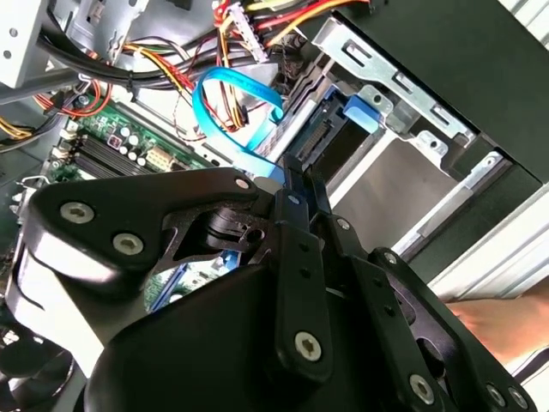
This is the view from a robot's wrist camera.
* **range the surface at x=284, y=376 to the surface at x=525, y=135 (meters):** 0.145
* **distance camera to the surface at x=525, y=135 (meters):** 0.141
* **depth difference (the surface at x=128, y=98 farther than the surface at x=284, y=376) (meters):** 0.236
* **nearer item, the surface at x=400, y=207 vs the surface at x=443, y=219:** surface at x=443, y=219
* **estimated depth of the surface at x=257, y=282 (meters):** 0.085
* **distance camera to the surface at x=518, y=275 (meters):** 0.390
